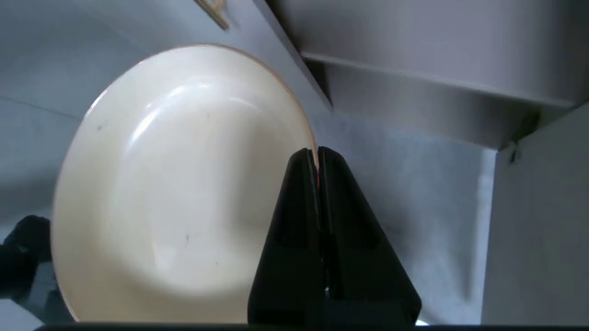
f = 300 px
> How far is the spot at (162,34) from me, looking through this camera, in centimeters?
Roughly 55.9 cm.
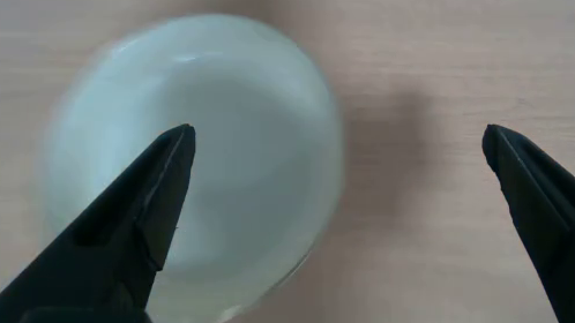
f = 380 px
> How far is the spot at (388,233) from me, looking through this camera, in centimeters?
Roughly 18.1 cm.
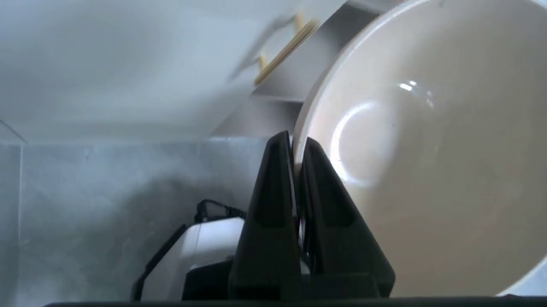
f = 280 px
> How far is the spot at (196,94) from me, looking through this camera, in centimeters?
Roughly 47.3 cm.
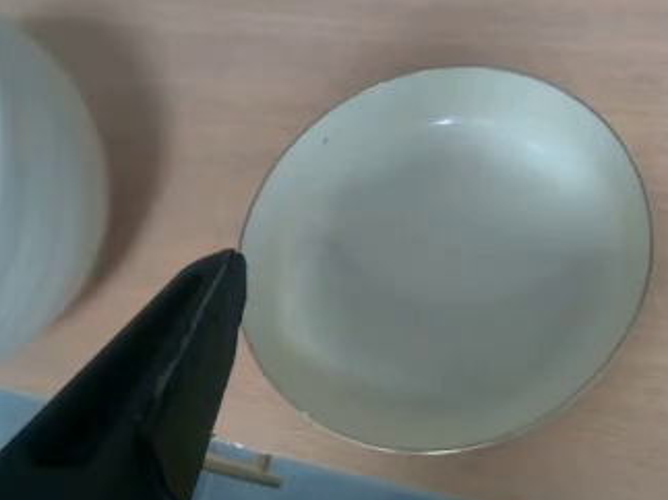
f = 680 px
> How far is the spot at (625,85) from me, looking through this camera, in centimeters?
Roughly 25.8 cm.
